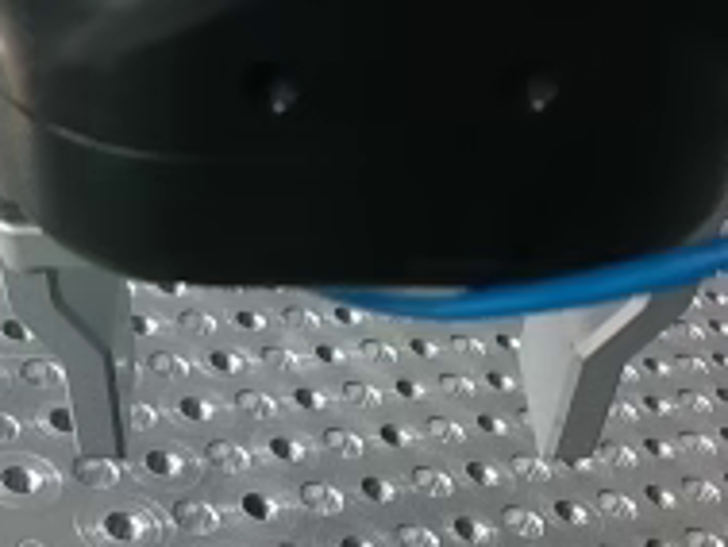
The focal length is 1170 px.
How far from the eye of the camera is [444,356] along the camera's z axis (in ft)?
0.937

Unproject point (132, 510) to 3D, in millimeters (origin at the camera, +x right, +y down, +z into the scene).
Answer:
(-41, 42, 201)

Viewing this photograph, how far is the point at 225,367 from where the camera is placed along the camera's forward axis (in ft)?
0.815

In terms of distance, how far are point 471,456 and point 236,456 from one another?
0.184ft

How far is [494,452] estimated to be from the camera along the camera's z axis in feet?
0.846

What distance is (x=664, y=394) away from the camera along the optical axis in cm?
30.8

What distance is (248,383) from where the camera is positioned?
0.811 ft

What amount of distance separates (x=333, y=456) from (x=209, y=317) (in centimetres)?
4.8

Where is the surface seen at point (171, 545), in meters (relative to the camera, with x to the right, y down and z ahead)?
(-0.033, 0.047, 0.198)

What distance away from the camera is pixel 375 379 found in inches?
10.47

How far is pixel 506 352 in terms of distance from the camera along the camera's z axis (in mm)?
297

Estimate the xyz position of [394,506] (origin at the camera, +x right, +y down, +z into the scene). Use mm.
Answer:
(6, 46, 229)

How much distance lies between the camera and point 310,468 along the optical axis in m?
0.230

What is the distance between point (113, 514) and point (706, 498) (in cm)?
14.3

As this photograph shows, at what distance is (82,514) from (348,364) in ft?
0.284

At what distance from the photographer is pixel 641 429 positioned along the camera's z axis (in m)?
0.289

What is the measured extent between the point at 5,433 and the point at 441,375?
0.361ft
